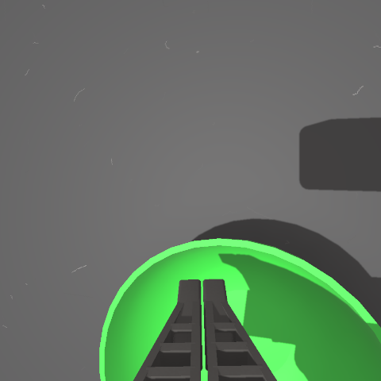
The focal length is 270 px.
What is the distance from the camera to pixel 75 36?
0.683 ft

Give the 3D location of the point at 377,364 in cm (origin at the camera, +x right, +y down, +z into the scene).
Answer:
(8.0, 7.5, 11.3)

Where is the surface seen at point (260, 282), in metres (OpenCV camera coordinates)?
(0.043, 0.056, 0.161)

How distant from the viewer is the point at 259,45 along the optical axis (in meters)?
0.16

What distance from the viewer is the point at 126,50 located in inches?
7.63

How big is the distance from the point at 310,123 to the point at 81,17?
186mm

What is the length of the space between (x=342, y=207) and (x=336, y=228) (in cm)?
1.3

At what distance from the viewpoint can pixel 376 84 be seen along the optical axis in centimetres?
14.4

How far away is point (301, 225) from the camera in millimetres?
158

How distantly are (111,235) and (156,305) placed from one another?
6.5cm

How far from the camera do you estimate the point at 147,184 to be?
19.1 cm

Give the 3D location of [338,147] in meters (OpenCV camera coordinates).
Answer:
(0.084, -0.025, 0.150)

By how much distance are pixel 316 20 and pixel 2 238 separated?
0.29 metres

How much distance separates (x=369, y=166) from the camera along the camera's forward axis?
146 mm

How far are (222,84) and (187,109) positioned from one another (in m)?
0.03

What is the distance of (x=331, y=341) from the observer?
14.1 centimetres

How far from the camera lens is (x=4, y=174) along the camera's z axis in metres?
0.24

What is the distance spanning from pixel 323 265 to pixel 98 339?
0.570 ft
